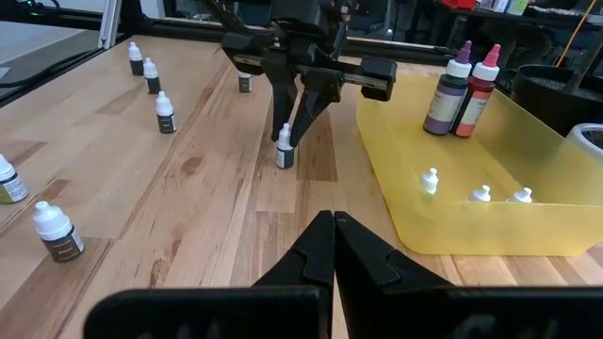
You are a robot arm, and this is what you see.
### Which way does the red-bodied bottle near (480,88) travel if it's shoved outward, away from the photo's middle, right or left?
Right.

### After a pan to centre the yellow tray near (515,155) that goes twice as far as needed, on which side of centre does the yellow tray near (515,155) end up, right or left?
Left.

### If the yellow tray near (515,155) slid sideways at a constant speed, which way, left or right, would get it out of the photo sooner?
Right.

